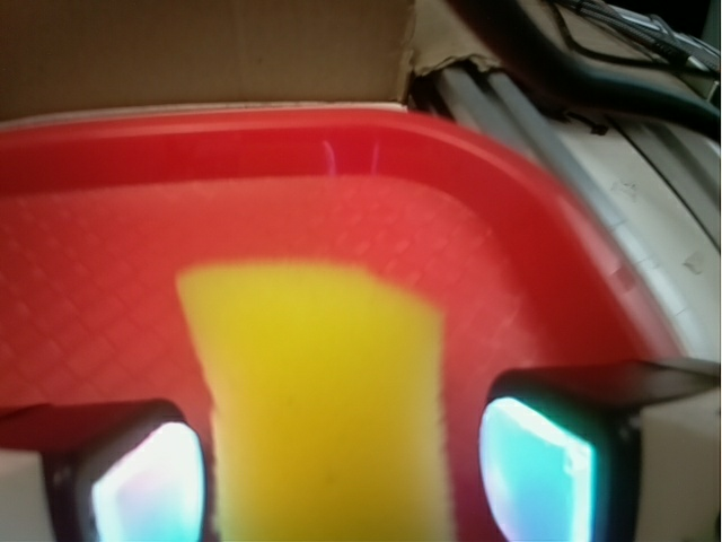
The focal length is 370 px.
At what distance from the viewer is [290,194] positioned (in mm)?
119

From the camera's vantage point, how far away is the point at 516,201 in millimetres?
103

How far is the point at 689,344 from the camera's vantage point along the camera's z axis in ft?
0.262

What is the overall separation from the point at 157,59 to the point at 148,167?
2.38 inches

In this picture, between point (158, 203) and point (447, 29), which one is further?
point (447, 29)

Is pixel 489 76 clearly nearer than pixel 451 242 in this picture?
No

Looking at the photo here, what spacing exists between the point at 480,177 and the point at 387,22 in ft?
0.275

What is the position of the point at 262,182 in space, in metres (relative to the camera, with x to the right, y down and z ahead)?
(-0.026, -0.030, 0.120)

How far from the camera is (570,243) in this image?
9.0cm

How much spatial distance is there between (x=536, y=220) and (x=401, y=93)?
98mm

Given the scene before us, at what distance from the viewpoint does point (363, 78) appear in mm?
160

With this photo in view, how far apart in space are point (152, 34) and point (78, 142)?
6.1cm

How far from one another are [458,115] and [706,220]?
12.3 centimetres

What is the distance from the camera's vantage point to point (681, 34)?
273 mm

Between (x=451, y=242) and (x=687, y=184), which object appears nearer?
(x=451, y=242)

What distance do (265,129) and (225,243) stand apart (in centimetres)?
3.5

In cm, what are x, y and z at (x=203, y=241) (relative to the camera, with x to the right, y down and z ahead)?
(-4.2, -1.1, 11.1)

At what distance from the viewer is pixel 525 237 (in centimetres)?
10.3

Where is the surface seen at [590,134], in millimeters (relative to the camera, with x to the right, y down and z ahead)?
(125, -71, 179)

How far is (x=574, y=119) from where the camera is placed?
18.6 cm

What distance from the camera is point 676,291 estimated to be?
0.089 metres
